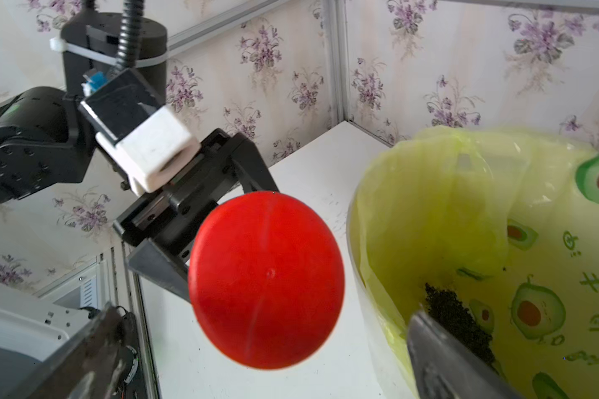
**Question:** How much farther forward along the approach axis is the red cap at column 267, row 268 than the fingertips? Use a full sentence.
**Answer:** The along-axis distance from the fingertips to the red cap at column 267, row 268 works out to 2.0 centimetres.

